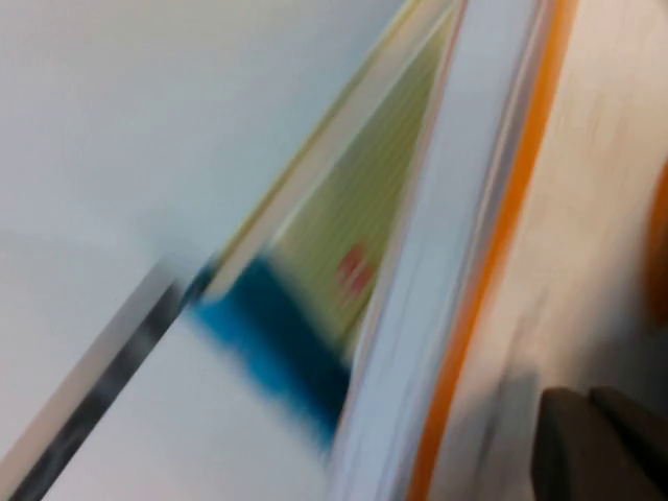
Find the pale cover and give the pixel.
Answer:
(586,209)

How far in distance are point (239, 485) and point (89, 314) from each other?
333 millimetres

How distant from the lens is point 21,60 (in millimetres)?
562

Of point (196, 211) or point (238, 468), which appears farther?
point (196, 211)

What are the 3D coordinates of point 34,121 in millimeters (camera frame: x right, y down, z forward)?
(-301, -145, 649)

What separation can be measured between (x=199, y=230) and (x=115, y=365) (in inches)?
7.13

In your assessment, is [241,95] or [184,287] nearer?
[241,95]

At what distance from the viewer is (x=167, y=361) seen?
60.4cm

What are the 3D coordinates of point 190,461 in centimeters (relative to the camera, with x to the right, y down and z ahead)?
(-11.3, 15.8, 51.1)

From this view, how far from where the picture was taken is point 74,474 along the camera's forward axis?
55.0 cm

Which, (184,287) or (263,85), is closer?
(263,85)

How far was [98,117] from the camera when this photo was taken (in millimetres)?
572

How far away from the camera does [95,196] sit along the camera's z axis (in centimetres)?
72.5

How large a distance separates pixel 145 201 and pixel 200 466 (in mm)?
291

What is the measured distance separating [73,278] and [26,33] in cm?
34.0

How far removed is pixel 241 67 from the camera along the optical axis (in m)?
0.41

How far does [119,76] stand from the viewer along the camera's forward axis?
1.635ft

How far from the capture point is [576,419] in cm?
10.1
